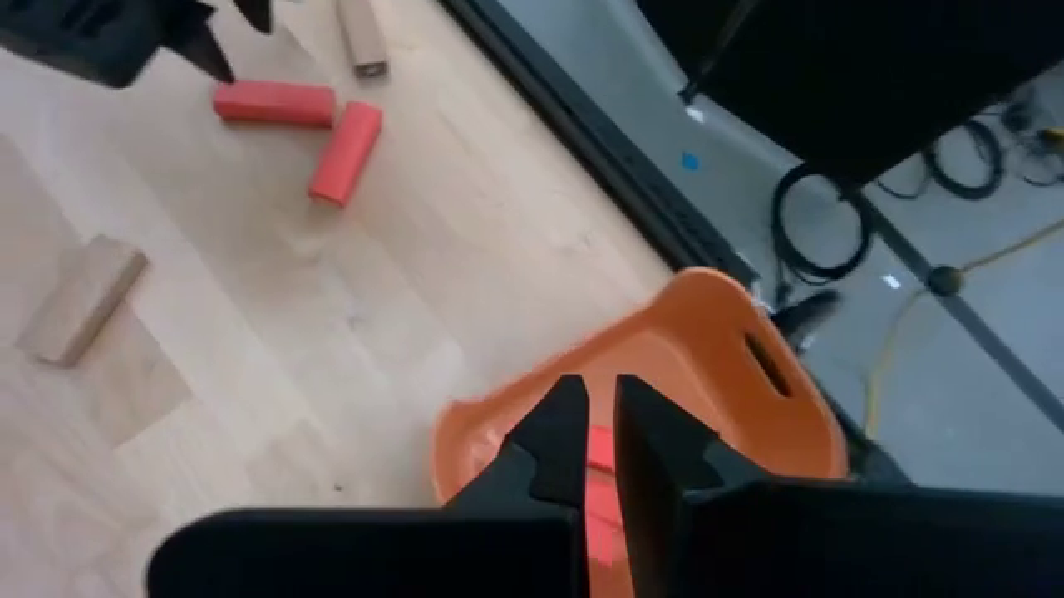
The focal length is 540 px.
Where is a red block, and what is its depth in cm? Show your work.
Position in the image: (344, 156)
Opposite edges: (328, 145), (364, 161)
Span in the image = √((364 - 328)² + (161 - 145)²) = 39 px
Real span ≈ 2.6 cm
Distance = focal length × real span / span in the image = 540 × 2.6 / 39 = 36.0 cm
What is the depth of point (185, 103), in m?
0.365
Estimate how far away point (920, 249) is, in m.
1.565
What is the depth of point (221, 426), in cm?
31.0
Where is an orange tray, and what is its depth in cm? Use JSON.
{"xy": [700, 343], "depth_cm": 35.6}
